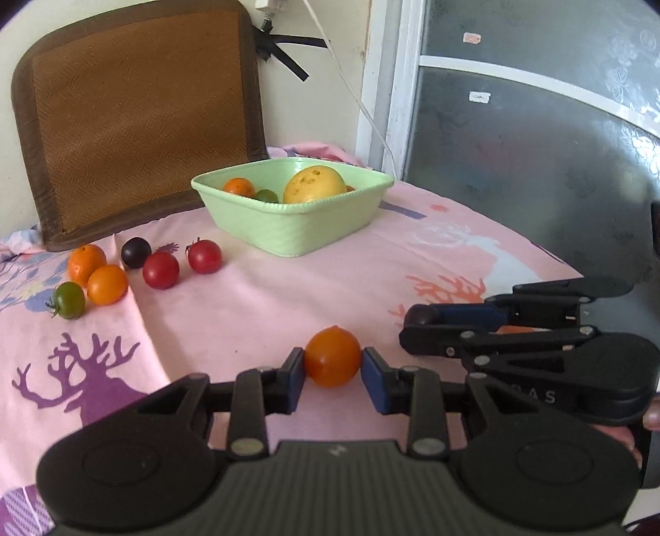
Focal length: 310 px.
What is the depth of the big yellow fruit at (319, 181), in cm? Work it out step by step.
True size ≈ 5.7 cm
Endpoints: (284, 190), (341, 176)
Apparent size = √((341 − 284)² + (190 − 176)²) = 59 px
Distance from the camera = focal length × true size ÷ apparent size = 310 × 5.7 ÷ 59 = 29.9 cm
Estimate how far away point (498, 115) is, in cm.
41.8
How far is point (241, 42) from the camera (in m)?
0.357
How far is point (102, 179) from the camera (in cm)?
33.0
